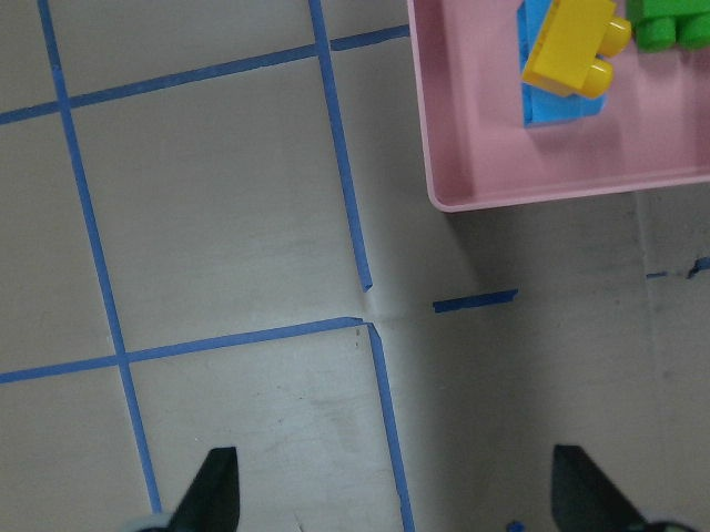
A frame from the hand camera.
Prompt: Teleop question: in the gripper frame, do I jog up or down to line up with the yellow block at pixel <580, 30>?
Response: The gripper should go up.

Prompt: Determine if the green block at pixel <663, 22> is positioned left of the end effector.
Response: No

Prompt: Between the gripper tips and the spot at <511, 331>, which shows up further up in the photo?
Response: In the photo, the spot at <511, 331> appears further up.

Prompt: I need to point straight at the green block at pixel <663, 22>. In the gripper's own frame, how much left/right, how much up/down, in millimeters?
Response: Shift 219 millimeters to the right and 218 millimeters up.

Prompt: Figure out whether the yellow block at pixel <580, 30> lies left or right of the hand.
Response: Confirmed: right.

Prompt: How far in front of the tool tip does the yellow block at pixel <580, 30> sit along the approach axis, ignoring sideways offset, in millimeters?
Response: 219 millimeters.

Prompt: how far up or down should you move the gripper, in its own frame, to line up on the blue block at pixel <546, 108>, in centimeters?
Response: The TCP, moving up or down in the tool frame to center on the blue block at pixel <546, 108>, needs to go 15.6 centimeters up.

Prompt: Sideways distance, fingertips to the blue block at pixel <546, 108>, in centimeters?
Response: My estimate is 13.4 centimeters to the right.

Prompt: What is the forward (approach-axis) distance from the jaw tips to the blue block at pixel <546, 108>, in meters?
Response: 0.255 meters.

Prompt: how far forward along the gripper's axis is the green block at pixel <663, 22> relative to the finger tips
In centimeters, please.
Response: About 24.9 centimeters along the axis.

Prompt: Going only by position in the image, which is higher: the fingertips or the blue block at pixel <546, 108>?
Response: In the image, the blue block at pixel <546, 108> appears higher than the fingertips.

